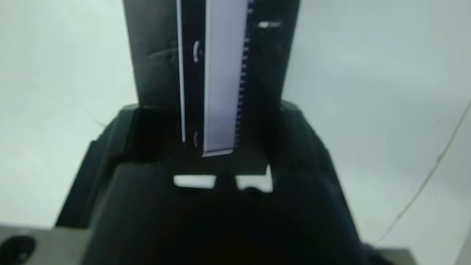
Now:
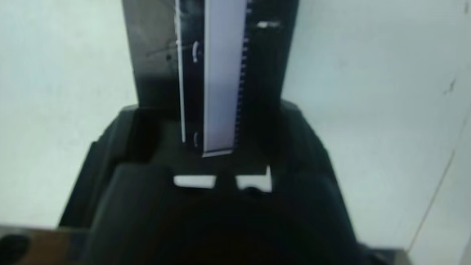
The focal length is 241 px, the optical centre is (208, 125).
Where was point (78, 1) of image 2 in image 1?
out of view
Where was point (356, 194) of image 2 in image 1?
[405, 79]
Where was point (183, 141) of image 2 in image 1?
moved
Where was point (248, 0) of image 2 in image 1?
moved
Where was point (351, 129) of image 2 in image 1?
[410, 14]
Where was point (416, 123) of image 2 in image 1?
[460, 29]
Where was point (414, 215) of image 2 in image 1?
[449, 120]
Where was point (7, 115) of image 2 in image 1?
out of view
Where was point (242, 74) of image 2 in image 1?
moved
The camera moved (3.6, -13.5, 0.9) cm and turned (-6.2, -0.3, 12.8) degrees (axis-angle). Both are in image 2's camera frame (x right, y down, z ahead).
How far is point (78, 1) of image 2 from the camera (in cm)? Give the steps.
Match in image 1: out of view, so can't triangulate
Depth by eye ≈ 12.0 cm
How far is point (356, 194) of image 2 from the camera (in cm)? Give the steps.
Match in image 1: (405, 79)
Lens distortion: small
With the camera's turn undone = (405, 79) rotated by (6.2, 0.3, -12.8) degrees = (396, 6)
Parallax in y = 6 − 194 = -188 px
Pixels from centre = 6 − 125 = -119 px
Depth = (focal length × move down − pixels from centre × move ahead) / parallax = (241 × (-13.5) − (-119) × 0.9) / (-188) = (-3253.5 − (-107.1)) / (-188) = -3146.4 / (-188) = 16.7 cm
